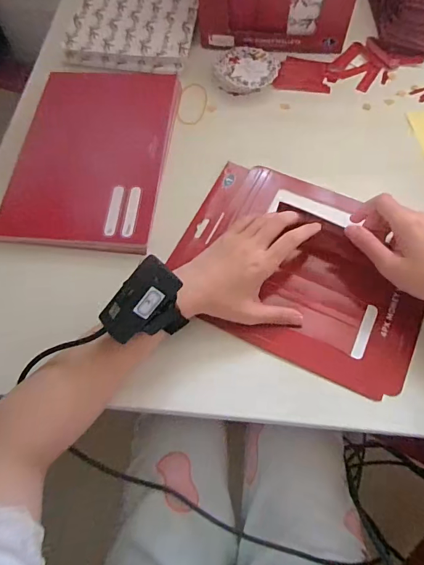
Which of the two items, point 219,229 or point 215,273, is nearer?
point 215,273

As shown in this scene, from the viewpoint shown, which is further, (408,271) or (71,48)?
(71,48)

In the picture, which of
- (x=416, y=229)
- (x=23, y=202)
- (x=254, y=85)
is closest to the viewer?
(x=416, y=229)

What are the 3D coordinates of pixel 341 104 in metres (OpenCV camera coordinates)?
(0.169, -0.233, 0.517)

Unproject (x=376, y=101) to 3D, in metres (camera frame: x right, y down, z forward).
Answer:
(0.214, -0.237, 0.515)

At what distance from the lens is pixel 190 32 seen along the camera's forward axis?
555mm

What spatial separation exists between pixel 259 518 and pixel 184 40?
1.952 ft

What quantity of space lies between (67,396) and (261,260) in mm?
208

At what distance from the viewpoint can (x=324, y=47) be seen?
0.554 m

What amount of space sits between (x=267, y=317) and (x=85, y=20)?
1.675 feet

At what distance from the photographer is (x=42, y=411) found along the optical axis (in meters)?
0.319

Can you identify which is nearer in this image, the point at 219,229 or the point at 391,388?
the point at 391,388

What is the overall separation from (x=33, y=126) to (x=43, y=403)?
358mm

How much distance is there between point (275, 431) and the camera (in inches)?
16.35

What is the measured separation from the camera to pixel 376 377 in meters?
0.364

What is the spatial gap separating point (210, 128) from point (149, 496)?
43.4cm

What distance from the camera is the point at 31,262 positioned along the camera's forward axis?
20.01 inches

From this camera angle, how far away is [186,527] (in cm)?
39.9

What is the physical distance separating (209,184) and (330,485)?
0.355m

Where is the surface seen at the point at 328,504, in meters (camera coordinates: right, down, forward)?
(0.117, 0.225, 0.399)

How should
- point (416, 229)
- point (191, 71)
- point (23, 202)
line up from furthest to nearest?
point (191, 71)
point (23, 202)
point (416, 229)

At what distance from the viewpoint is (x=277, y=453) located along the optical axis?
409 mm

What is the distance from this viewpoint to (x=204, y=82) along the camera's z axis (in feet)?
1.774
